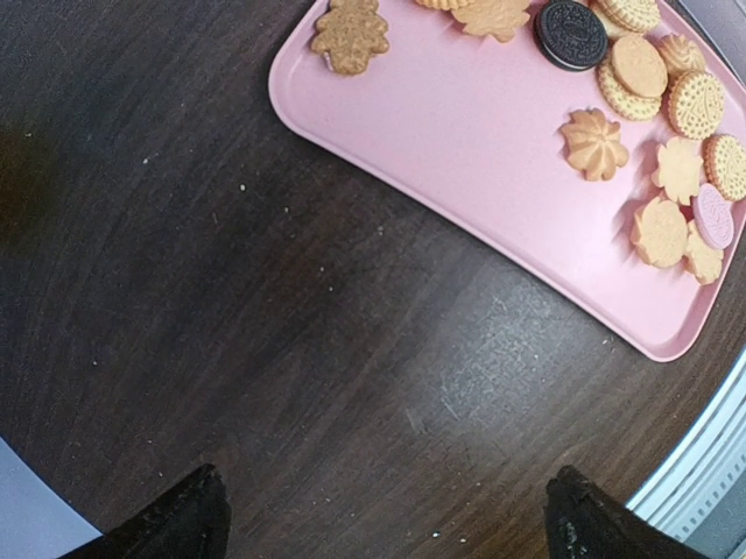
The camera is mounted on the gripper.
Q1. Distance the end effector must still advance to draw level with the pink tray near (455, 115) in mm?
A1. Approx. 147 mm.

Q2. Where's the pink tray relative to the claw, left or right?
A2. Right.

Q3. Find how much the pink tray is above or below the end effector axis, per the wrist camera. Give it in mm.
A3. Up 93 mm.

